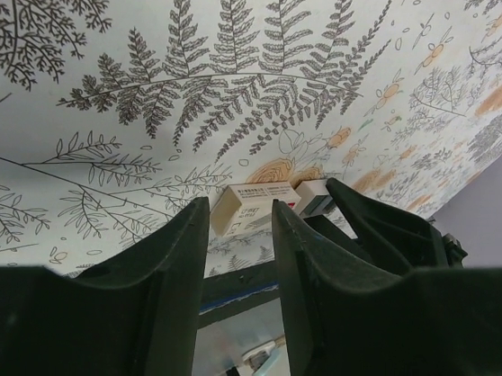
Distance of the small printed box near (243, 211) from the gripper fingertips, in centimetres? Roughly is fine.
Around 5 centimetres
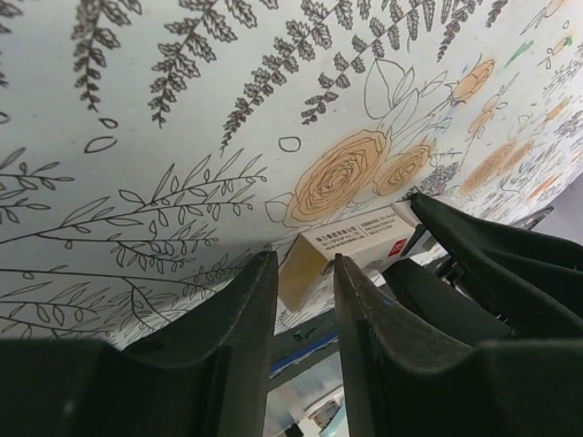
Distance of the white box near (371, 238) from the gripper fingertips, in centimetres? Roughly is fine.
Around 3 centimetres
